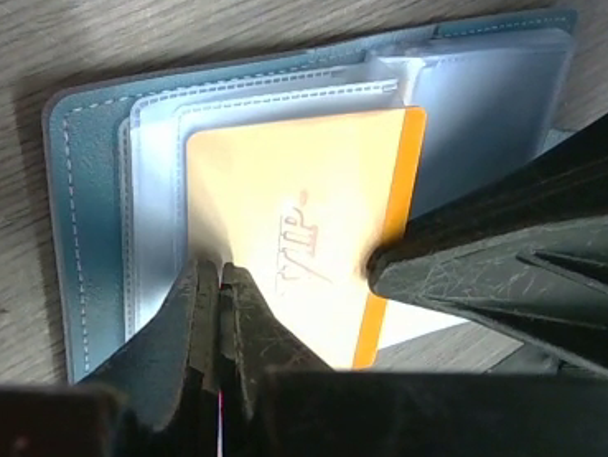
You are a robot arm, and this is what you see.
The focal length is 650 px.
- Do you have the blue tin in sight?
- No.
- When you look at this photo, can you tell me which of the two, pixel (167, 307) or the blue card holder at (88, 212), is positioned farther away from the camera that took it?
- The blue card holder at (88, 212).
